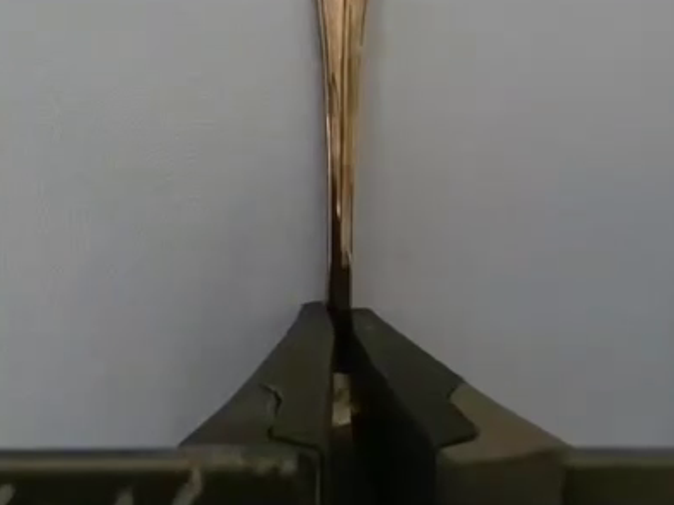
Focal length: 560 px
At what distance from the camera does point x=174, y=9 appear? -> 0.087 metres
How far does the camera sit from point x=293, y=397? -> 0.069 metres
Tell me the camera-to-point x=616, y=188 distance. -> 0.113 metres
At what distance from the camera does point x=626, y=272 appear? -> 0.116 metres
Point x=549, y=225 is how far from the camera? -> 0.110 metres
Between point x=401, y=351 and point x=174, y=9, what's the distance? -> 0.065 metres
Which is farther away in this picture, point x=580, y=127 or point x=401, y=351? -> point x=580, y=127
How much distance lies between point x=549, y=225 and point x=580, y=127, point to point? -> 0.020 metres
